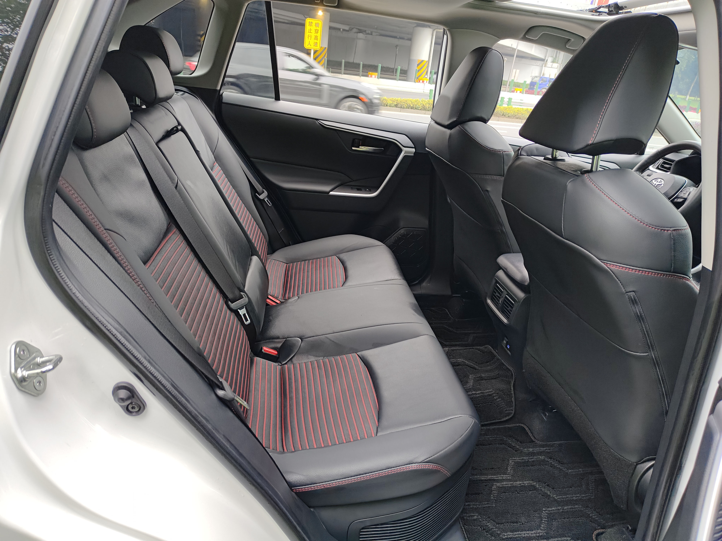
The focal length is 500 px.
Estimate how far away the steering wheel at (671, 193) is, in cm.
185.3
